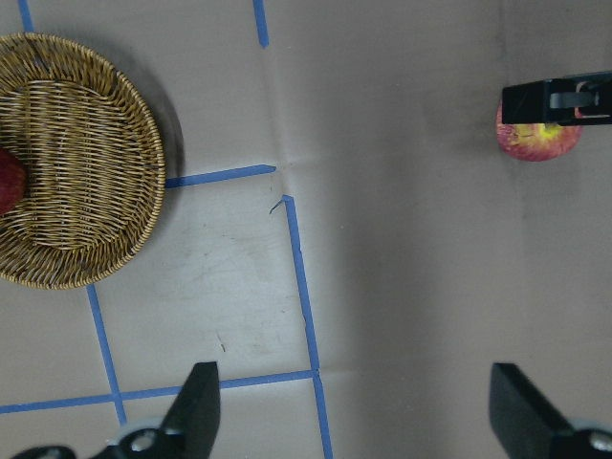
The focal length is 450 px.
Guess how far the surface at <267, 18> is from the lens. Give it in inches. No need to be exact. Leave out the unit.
17

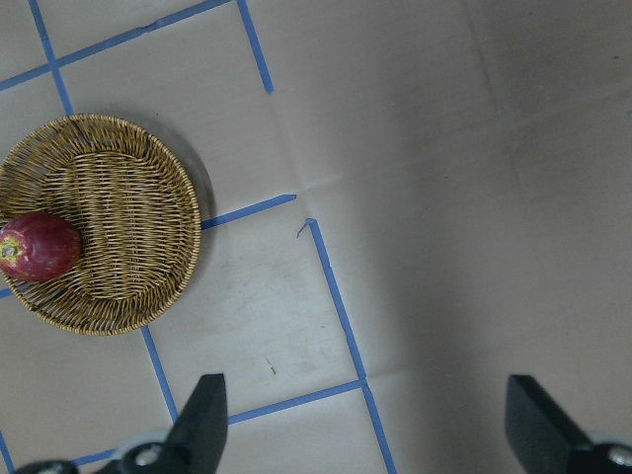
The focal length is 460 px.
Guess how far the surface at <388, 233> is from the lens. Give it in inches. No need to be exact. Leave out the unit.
21

